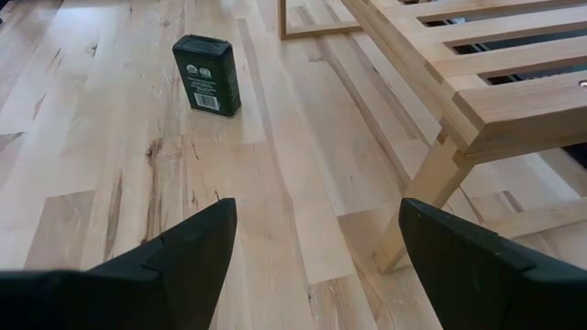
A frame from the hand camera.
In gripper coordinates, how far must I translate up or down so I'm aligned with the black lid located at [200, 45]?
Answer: Up 0.063 m
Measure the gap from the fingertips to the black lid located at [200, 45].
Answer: Around 0.272 m
